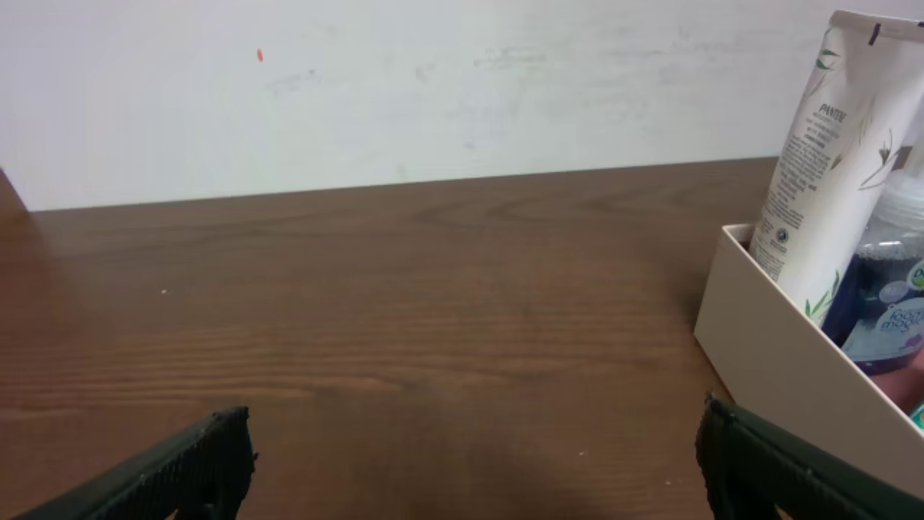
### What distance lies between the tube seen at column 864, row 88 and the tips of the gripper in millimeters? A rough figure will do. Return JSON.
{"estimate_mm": 239}

